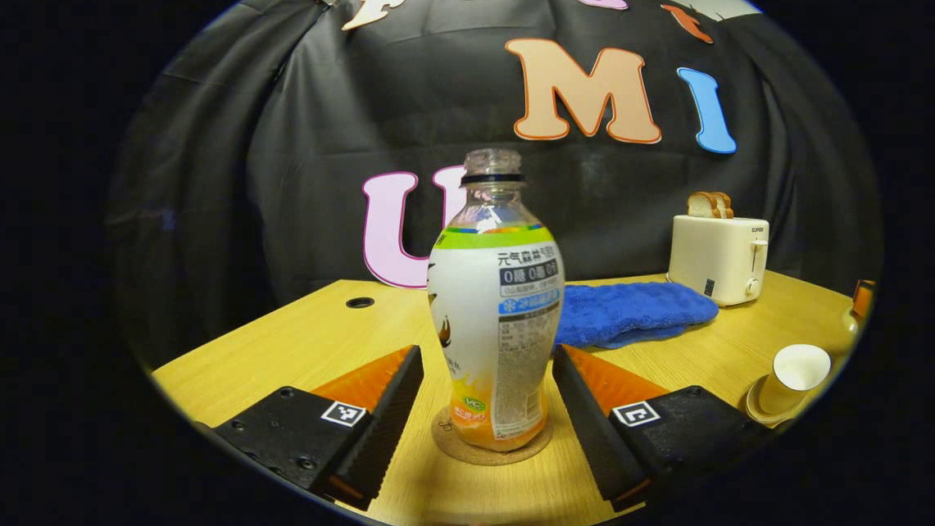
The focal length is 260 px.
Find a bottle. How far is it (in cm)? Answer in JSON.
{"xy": [496, 264], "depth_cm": 8.8}
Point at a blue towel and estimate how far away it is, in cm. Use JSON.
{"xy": [616, 315], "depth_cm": 26.5}
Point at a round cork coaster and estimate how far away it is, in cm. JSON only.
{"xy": [442, 430], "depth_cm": 13.5}
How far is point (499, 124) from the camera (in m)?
0.490
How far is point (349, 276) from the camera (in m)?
0.557
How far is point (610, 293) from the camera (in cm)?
34.9
